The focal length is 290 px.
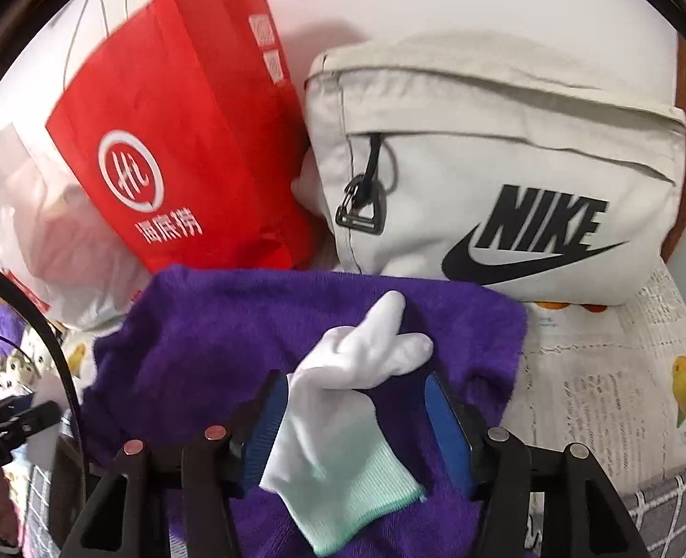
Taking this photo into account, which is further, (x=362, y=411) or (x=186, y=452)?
(x=362, y=411)

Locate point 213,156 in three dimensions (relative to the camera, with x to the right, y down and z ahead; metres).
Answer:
(-0.087, -0.083, 0.170)

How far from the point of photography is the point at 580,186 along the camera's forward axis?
127 millimetres

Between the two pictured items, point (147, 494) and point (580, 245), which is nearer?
point (147, 494)

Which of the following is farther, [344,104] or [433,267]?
[433,267]

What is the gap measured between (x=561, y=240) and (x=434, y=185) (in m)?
0.09

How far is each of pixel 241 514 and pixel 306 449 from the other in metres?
0.08

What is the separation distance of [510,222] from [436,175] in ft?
0.17

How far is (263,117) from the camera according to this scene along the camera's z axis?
0.19 meters

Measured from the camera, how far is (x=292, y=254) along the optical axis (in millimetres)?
241

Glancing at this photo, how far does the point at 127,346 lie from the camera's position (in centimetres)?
23.6

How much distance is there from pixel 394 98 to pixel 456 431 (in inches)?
6.64

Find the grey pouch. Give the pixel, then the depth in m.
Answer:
(493, 178), 0.144 m

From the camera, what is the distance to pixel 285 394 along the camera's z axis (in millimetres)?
108

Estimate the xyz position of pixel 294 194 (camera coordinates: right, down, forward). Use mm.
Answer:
(-40, -70, 233)

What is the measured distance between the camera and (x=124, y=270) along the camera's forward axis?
30.4 cm

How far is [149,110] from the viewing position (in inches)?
5.56

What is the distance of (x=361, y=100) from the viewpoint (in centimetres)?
15.5
